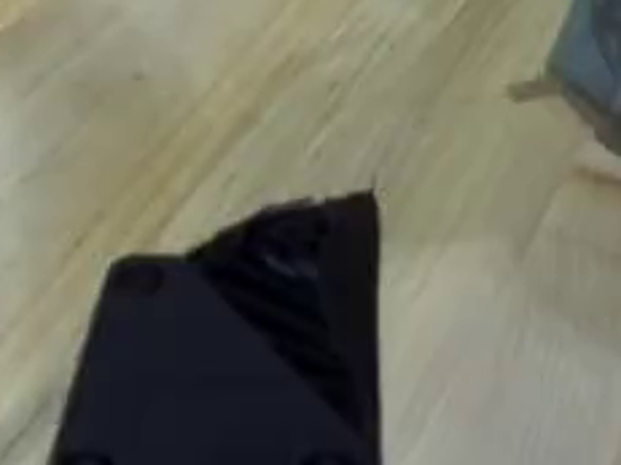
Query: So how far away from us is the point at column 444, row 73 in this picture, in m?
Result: 0.311 meters
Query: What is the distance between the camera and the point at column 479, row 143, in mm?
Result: 298 millimeters
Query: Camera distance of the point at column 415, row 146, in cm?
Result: 29.7 centimeters
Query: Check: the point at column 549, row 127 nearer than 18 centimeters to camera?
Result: no
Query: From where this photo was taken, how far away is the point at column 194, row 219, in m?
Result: 0.285 meters
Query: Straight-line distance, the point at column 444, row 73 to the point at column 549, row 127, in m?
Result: 0.038 meters
